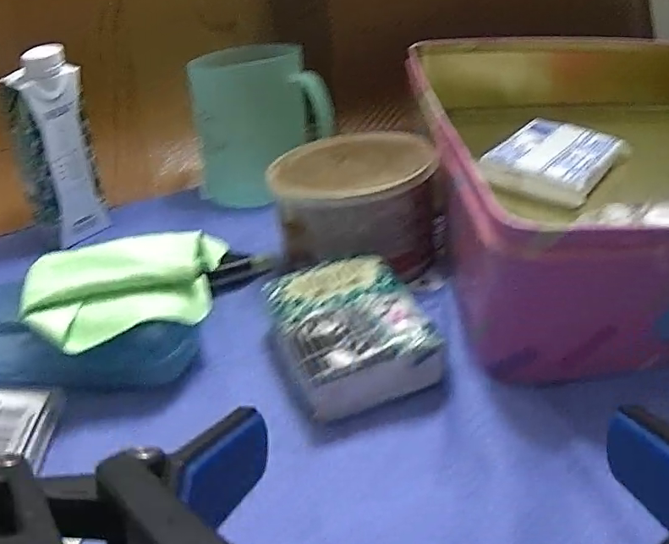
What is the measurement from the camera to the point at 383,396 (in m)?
0.232

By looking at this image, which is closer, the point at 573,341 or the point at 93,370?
the point at 573,341

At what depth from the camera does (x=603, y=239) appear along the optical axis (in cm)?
20.0

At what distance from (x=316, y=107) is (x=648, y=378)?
26.0 cm

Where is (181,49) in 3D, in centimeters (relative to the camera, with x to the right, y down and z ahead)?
(-12.6, -17.3, 47.0)

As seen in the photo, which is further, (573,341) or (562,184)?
(562,184)

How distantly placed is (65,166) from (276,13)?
0.661 feet

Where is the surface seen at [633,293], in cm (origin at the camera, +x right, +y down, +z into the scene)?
(10.8, 0.8, 21.1)

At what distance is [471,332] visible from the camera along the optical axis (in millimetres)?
256

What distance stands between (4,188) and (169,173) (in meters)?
0.138

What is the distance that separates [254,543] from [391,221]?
0.158 m

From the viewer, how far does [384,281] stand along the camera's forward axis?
0.867 feet

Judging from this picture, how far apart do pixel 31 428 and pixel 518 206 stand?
278 mm

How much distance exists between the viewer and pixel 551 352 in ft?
0.745

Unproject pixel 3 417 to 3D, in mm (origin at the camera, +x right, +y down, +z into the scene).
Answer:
(-141, 59, 234)

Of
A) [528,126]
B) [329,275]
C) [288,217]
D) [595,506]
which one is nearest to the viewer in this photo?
[595,506]

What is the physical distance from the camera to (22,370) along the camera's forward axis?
0.849ft

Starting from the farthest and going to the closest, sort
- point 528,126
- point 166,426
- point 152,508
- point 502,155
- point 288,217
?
point 528,126 → point 502,155 → point 288,217 → point 166,426 → point 152,508

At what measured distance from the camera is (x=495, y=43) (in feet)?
1.489

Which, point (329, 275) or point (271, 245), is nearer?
point (329, 275)

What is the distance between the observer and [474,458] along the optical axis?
0.206m

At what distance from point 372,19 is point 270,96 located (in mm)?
132

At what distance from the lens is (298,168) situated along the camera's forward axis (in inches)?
12.41
